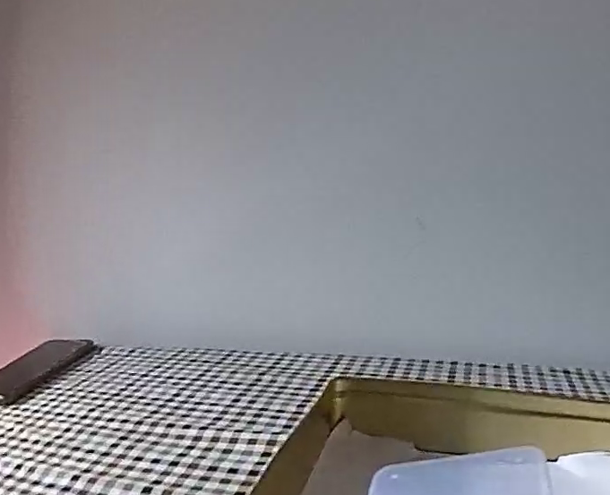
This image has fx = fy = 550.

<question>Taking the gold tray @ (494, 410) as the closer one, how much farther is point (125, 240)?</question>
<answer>0.295 m.</answer>
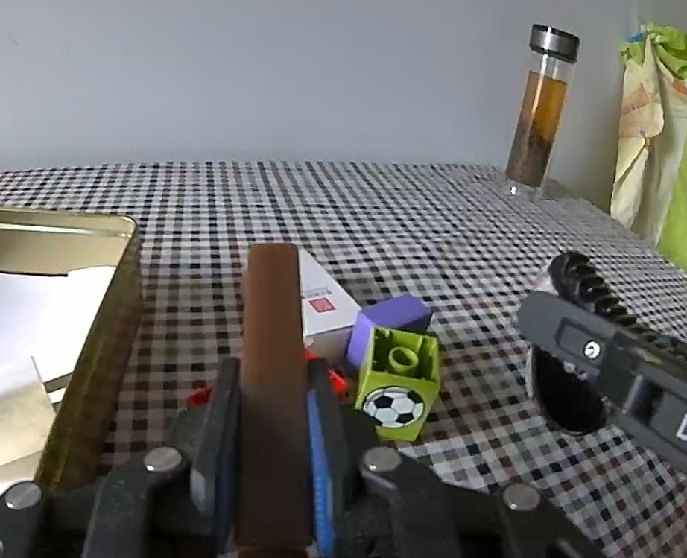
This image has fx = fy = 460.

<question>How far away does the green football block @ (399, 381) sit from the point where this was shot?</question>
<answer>0.176 m.</answer>
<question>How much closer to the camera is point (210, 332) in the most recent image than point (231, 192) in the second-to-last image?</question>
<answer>0.317 m.</answer>
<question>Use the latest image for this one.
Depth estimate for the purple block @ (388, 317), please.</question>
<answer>0.209 m.</answer>
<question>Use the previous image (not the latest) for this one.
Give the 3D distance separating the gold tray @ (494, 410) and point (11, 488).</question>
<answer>0.306 m.</answer>
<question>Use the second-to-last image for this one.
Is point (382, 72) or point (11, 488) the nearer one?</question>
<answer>Point (11, 488).</answer>
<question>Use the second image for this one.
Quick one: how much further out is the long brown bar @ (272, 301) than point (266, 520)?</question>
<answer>0.039 m.</answer>
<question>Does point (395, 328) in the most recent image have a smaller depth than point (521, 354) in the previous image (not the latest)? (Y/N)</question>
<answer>Y.</answer>
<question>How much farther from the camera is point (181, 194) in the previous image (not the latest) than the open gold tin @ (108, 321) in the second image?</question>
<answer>0.397 m.</answer>
